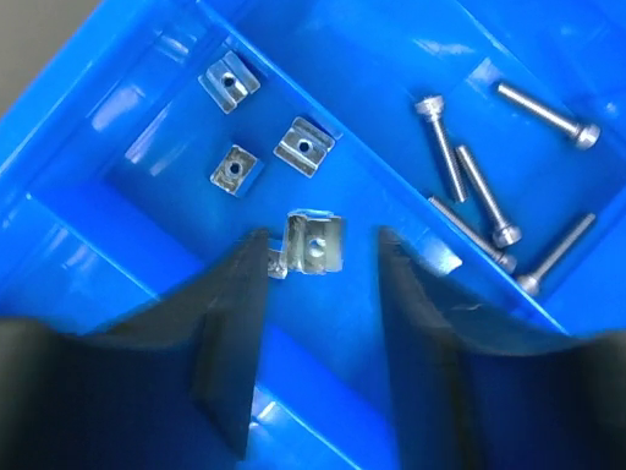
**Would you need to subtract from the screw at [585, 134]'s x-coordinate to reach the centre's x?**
yes

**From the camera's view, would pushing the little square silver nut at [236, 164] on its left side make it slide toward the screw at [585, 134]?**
yes

